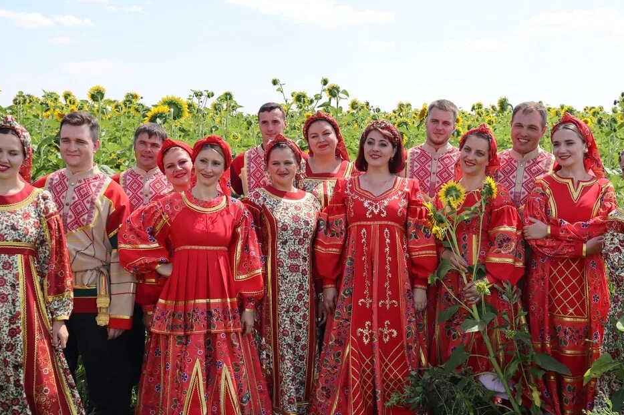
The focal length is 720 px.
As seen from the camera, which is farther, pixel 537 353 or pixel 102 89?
pixel 102 89

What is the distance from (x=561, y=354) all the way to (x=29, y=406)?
3.02 meters

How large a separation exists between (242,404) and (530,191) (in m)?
2.20

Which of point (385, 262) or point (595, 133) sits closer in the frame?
point (385, 262)

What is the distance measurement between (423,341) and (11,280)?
241 centimetres

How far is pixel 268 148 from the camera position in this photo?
4.57 metres

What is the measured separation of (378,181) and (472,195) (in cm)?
58

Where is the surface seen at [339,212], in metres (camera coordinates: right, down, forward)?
(0.17, 0.03, 4.50)

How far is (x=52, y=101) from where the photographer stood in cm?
767

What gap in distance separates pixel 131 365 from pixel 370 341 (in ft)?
5.08

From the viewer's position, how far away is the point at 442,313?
4.15 metres

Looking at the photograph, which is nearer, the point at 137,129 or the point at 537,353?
the point at 537,353

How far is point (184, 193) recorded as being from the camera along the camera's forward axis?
14.0 ft

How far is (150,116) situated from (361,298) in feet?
8.88

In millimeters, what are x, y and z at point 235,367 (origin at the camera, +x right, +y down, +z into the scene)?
(-457, 957, 4256)

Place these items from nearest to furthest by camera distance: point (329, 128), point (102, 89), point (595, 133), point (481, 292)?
point (481, 292) → point (329, 128) → point (102, 89) → point (595, 133)

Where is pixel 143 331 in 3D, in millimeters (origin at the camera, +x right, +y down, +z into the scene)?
(-1102, 818, 4677)

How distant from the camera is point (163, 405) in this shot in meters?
4.14

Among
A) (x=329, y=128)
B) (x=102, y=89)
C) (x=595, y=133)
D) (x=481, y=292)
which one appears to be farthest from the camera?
(x=595, y=133)

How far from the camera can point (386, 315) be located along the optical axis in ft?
14.3

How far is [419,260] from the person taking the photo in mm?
4352

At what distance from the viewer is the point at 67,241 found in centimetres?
421

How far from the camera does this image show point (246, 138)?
28.7 ft
